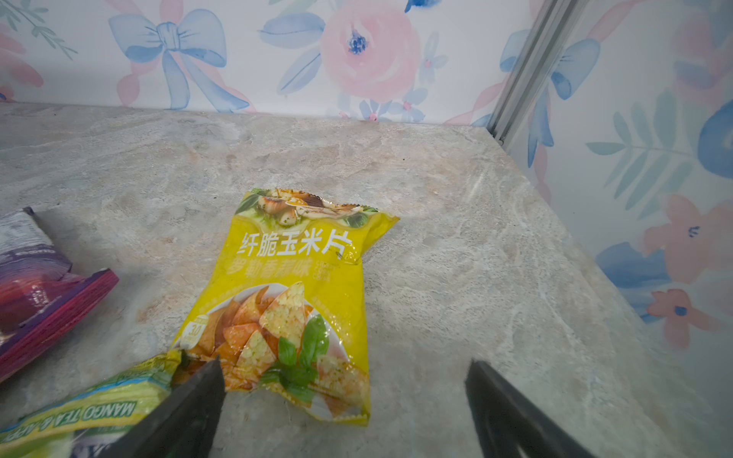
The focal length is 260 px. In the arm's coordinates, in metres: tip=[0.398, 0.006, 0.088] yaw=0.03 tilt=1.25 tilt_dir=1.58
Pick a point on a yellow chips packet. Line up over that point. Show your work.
Yellow chips packet: at (278, 315)
Going straight down, the gripper lands at: (336, 411)
Gap right in the picture ~ -0.035 m
Gap up in the picture ~ 0.039 m
Picture right, in the arm's axes = (cos(yaw), sin(yaw)) = (cos(0.03), sin(0.03)) = (1.000, 0.030)
Picture up, in the arm's axes = (-sin(yaw), cos(yaw)) = (-0.030, 1.000)
Move = gap right * picture right + gap up * picture up = -0.035 * (1.000, 0.030) + 0.039 * (-0.030, 1.000) = (-0.036, 0.038) m
Goal = tip + move = (0.398, 0.006) + (-0.036, 0.038) = (0.362, 0.044) m
Length of the move = sqrt((-0.036)**2 + 0.038**2) = 0.052 m
Already lined up (within 0.02 m)? 0.052 >= 0.02, so no
